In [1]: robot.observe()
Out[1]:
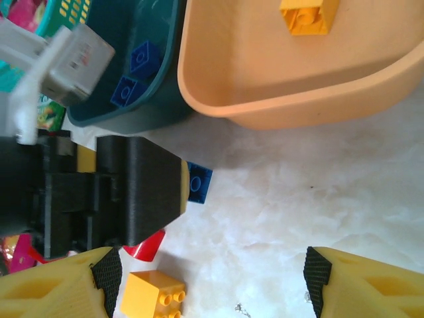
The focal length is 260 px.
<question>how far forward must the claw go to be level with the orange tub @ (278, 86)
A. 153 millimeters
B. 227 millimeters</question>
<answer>A</answer>
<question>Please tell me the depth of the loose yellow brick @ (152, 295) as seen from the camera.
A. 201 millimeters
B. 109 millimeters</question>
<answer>A</answer>
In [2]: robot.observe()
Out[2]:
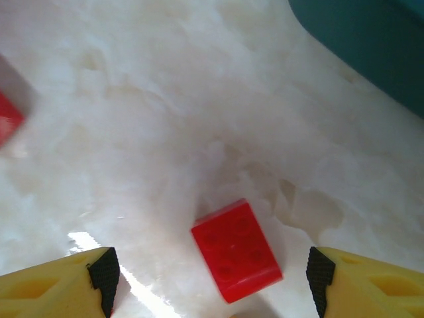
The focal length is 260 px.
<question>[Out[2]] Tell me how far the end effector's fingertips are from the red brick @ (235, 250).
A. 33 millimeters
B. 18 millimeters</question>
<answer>A</answer>
